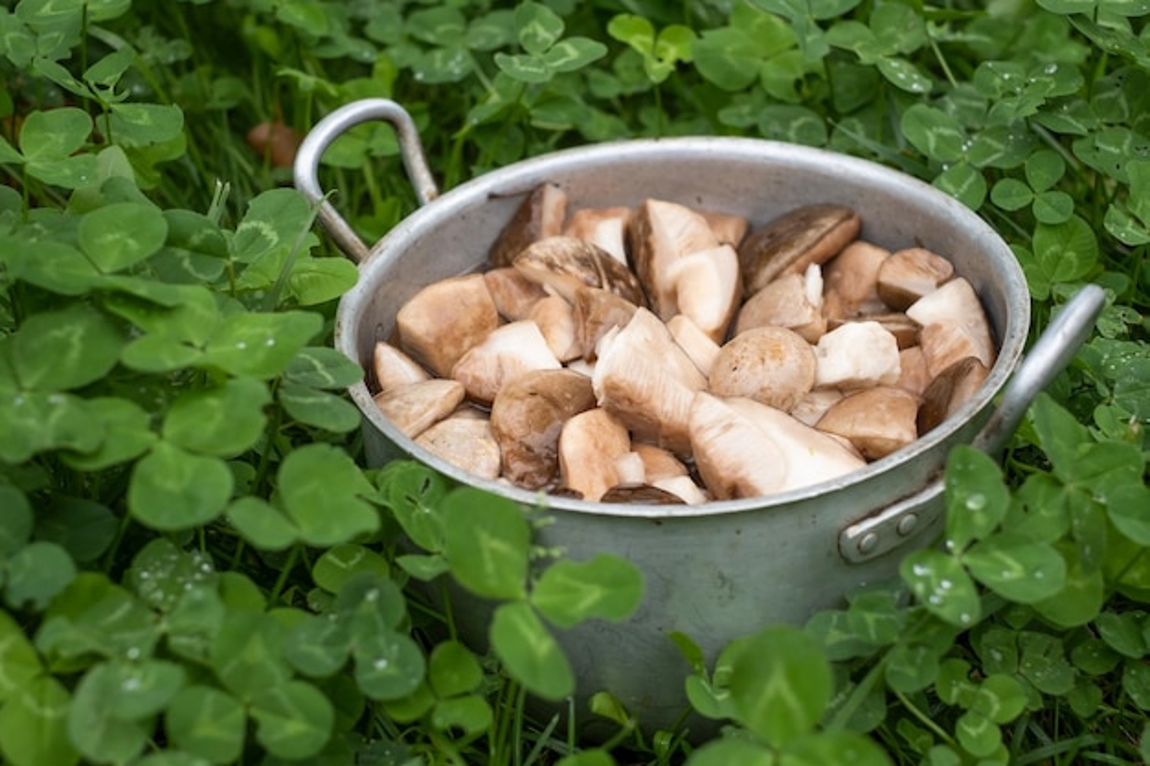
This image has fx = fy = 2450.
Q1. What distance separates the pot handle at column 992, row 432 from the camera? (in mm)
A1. ~817 millimeters

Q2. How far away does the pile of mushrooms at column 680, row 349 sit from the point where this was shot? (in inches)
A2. ~35.4 inches

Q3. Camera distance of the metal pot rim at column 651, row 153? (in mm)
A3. ~981 millimeters

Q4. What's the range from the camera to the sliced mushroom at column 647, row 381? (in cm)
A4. ~86.4 centimeters

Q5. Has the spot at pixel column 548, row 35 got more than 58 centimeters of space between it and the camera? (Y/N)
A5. Y

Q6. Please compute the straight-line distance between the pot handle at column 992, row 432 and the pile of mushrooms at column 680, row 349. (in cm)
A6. ~13.2 centimeters

